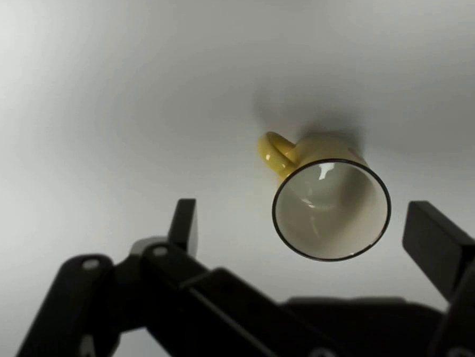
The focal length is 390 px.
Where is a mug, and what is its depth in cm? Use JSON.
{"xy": [331, 211], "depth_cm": 40.4}
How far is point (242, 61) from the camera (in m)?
0.367
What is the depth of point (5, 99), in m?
0.412
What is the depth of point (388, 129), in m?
0.376
